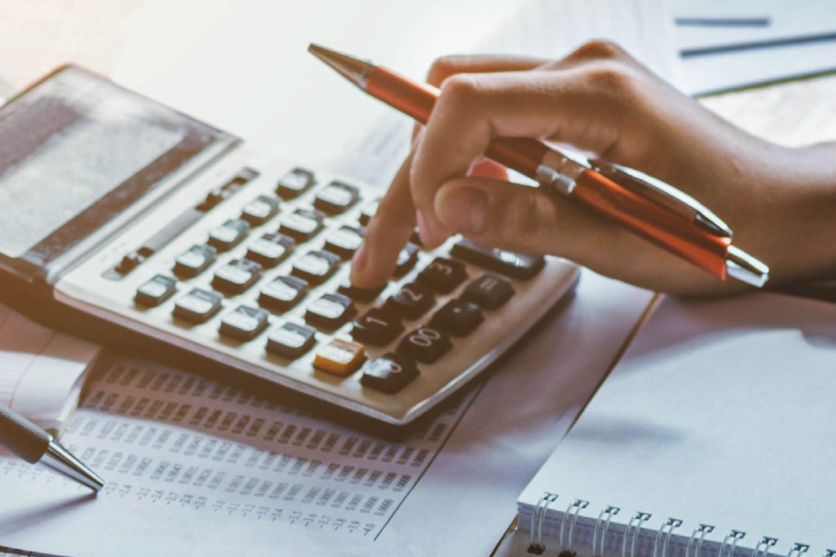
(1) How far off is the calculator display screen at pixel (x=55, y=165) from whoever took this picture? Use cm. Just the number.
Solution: 67
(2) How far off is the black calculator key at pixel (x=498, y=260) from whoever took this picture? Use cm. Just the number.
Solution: 65
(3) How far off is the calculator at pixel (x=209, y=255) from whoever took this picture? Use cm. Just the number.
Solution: 64
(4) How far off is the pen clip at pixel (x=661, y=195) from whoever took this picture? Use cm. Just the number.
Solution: 63
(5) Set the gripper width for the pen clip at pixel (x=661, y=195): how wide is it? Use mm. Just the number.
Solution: 6
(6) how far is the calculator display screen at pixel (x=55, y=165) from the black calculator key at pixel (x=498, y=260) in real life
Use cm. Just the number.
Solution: 13
